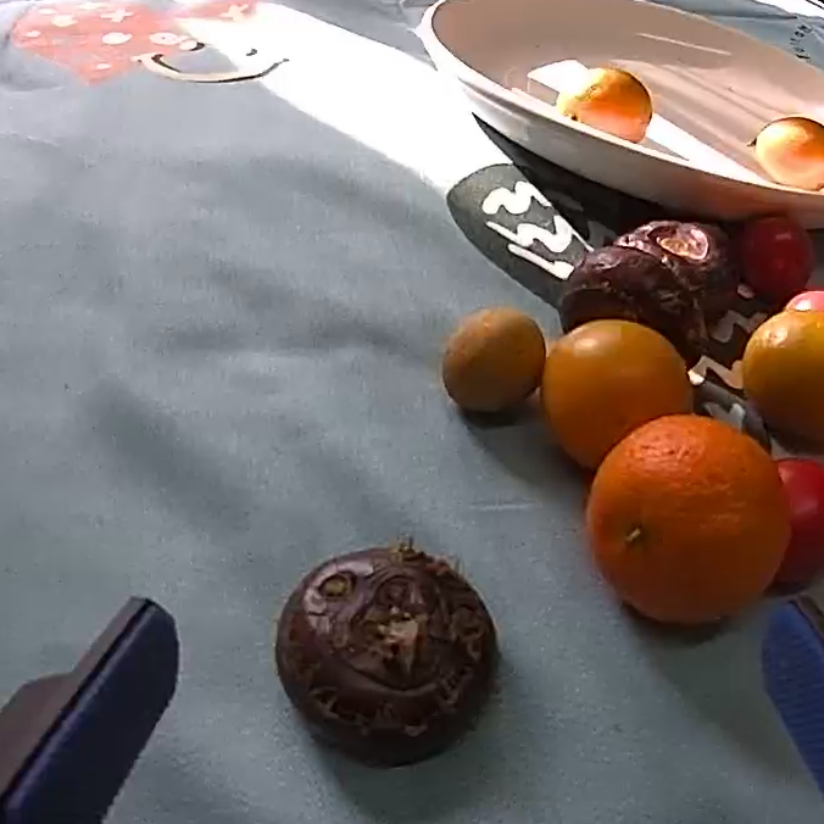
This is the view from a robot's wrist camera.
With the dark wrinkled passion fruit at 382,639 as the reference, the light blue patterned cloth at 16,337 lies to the left in the picture.
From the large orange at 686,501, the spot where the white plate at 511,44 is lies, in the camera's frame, 0.018 m to the left, 0.213 m up and 0.242 m forward.
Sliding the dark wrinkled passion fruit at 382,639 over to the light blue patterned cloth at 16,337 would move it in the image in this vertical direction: up.
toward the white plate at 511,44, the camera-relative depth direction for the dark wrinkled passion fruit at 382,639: farther
